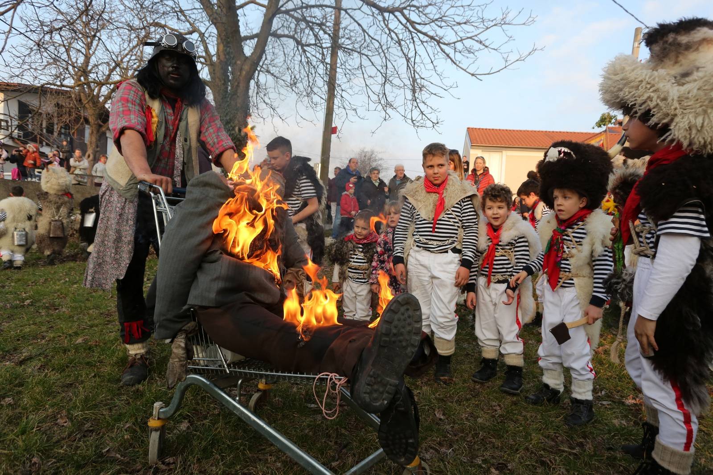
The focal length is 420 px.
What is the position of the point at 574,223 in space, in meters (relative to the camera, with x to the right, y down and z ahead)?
(1.82, -0.12, 3.53)

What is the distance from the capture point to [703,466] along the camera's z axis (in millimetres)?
2738

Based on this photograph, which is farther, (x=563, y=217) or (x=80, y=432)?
(x=563, y=217)

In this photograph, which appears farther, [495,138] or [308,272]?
[495,138]

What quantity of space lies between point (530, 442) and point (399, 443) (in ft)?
5.73

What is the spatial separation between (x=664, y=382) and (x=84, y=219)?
10.2m

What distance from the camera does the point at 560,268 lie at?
356cm

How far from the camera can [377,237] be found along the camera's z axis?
5699 mm

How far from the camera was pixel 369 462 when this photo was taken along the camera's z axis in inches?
80.4

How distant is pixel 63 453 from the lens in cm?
259

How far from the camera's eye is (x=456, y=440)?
3.02 meters

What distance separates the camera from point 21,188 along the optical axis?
970 cm

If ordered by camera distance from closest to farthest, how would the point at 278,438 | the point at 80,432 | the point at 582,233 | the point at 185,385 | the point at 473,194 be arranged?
the point at 278,438
the point at 185,385
the point at 80,432
the point at 582,233
the point at 473,194

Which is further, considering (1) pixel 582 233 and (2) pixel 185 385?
(1) pixel 582 233

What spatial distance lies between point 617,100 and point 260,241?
2291 mm

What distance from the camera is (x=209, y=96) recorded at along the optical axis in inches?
362

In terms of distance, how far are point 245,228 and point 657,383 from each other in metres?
2.45

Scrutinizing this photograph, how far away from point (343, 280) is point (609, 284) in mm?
3460

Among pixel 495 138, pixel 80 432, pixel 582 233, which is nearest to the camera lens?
pixel 80 432

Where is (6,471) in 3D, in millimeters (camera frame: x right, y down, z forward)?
(-1987, 1327, 2408)

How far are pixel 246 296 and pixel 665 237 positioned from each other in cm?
222

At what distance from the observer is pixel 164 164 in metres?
3.48

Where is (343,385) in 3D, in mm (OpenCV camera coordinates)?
(-60, 675, 1938)
